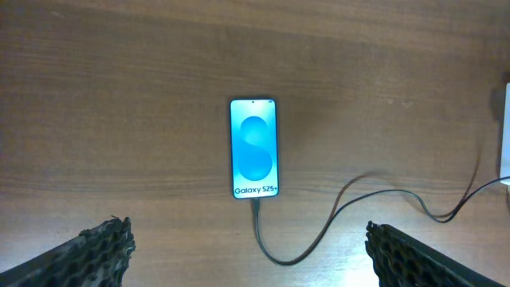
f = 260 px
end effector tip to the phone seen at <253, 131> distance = 0.324 meters
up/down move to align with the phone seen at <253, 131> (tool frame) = 0.092 meters down
